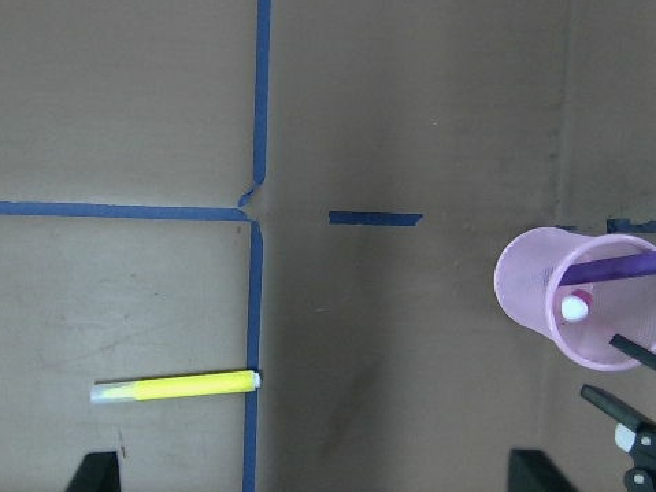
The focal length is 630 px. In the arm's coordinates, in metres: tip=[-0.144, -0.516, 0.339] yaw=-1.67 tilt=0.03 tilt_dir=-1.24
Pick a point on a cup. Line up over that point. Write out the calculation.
Cup: at (538, 310)
Spot straight below the gripper: (271, 262)
Offset right in the picture: about 0.174 m
Offset up in the picture: about -0.021 m
Picture right, in the arm's axes = (cos(yaw), sin(yaw)) = (cos(-1.67), sin(-1.67)) = (-0.099, -0.995)
Picture up, in the arm's axes = (-sin(yaw), cos(yaw)) = (0.995, -0.099)
Move = offset right * picture right + offset up * picture up = 0.174 * (-0.099, -0.995) + (-0.021) * (0.995, -0.099) = (-0.038, -0.171) m
Target = tip + move = (-0.144, -0.516) + (-0.038, -0.171) = (-0.182, -0.687) m
Length of the move = sqrt((-0.038)^2 + (-0.171)^2) = 0.175 m
Lined up before the move (within 0.02 m)? 0.175 >= 0.02, so no
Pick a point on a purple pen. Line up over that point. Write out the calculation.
Purple pen: at (614, 265)
Spot straight below the gripper: (271, 262)
Offset right in the picture: about 0.221 m
Offset up in the picture: about 0.009 m
Picture right, in the arm's axes = (cos(yaw), sin(yaw)) = (cos(-1.67), sin(-1.67)) = (-0.099, -0.995)
Picture up, in the arm's axes = (-sin(yaw), cos(yaw)) = (0.995, -0.099)
Move = offset right * picture right + offset up * picture up = 0.221 * (-0.099, -0.995) + 0.009 * (0.995, -0.099) = (-0.013, -0.221) m
Target = tip + move = (-0.144, -0.516) + (-0.013, -0.221) = (-0.157, -0.737) m
Length of the move = sqrt((-0.013)^2 + (-0.221)^2) = 0.221 m
Lined up before the move (within 0.02 m)? 0.221 >= 0.02, so no
